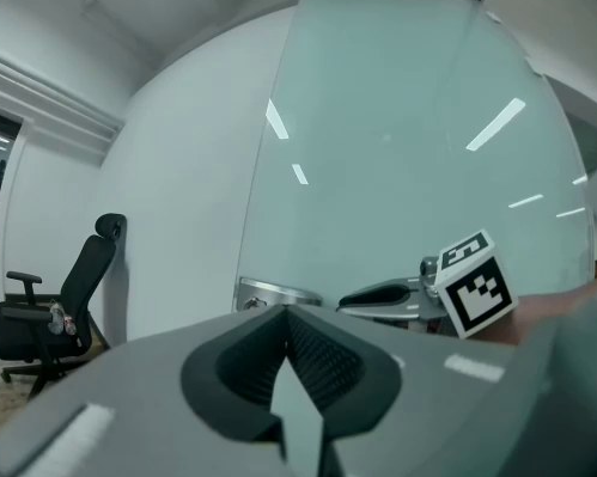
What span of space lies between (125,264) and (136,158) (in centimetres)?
62.1

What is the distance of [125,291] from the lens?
2.206ft

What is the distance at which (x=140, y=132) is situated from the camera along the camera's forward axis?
2.669ft

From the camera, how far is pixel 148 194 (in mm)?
643

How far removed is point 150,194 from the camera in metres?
0.64

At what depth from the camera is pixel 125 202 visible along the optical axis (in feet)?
2.47

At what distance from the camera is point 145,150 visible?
0.73m

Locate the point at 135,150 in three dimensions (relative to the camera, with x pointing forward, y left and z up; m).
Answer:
(0.792, 1.018, 0.534)

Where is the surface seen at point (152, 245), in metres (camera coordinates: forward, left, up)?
(0.592, 0.577, -0.041)

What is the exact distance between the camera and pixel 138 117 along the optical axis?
89.7 cm

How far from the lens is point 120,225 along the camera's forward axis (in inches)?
28.33

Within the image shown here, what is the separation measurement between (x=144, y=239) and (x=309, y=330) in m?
0.86

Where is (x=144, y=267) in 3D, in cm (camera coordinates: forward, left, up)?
(60.8, 64.1, -13.6)

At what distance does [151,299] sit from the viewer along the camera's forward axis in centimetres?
57.6
